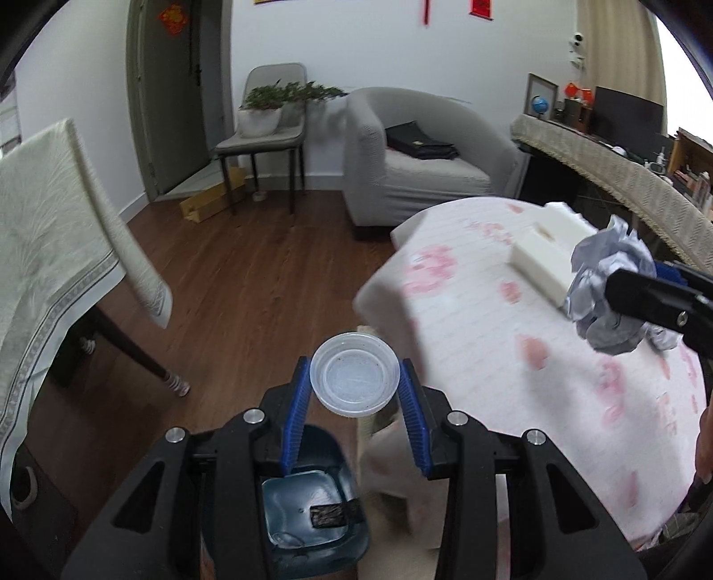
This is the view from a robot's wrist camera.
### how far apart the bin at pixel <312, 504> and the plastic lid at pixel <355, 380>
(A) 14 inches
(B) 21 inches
(B)

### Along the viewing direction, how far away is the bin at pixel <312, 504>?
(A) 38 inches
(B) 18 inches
(B)

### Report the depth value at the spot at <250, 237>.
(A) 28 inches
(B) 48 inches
(B)

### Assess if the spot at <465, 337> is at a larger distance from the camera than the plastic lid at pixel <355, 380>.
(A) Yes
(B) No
(A)

